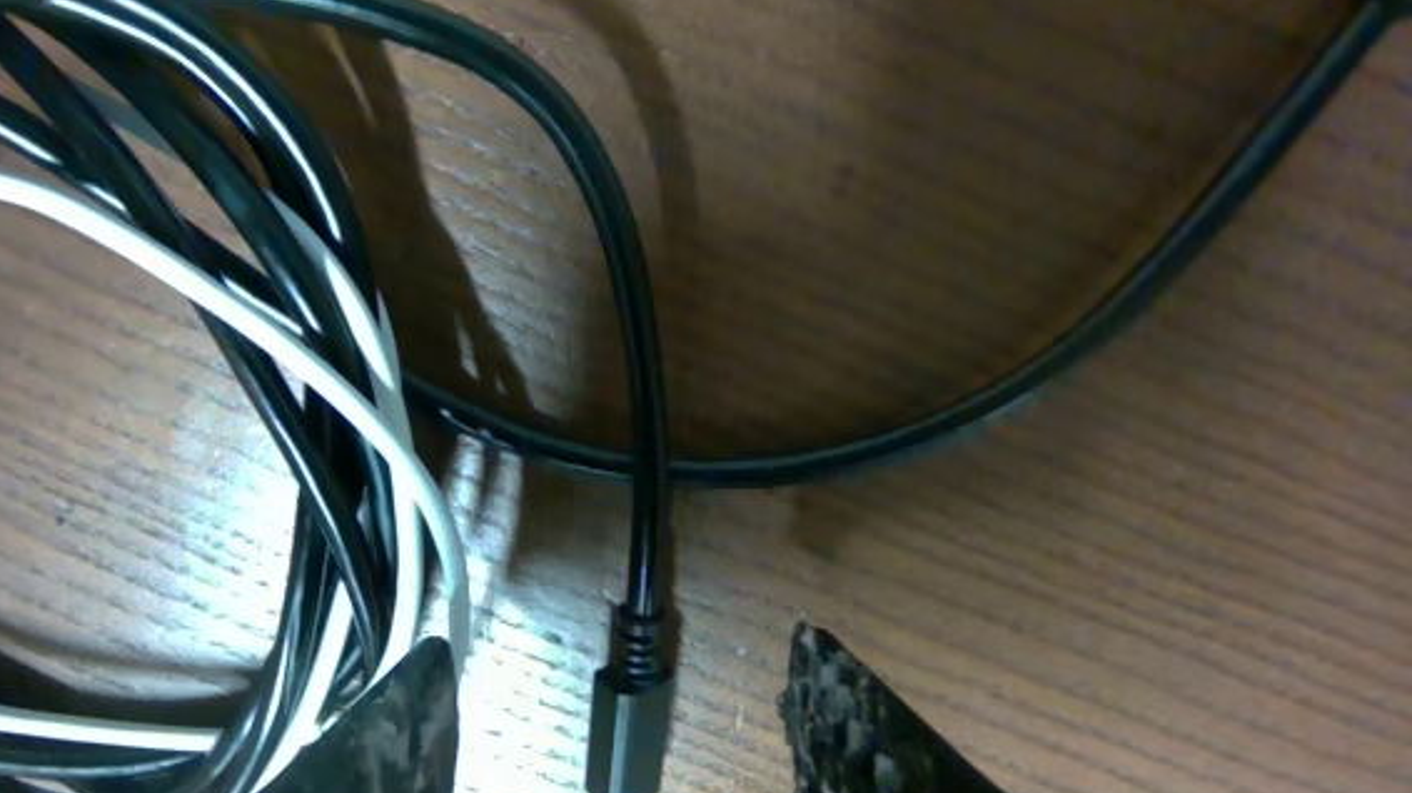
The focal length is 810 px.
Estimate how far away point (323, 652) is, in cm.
10.5
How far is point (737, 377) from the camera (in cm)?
10.8
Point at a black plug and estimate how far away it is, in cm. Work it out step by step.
Pixel: (632, 687)
Edge pixels: (591, 706), (670, 716)
Size in pixels = √((670 − 591)² + (716 − 706)²) = 80 px
Real size ≈ 1.1 cm
Depth = focal length × real size / size in pixels = 810 × 1.1 / 80 = 11.1 cm
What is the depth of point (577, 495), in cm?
11.3
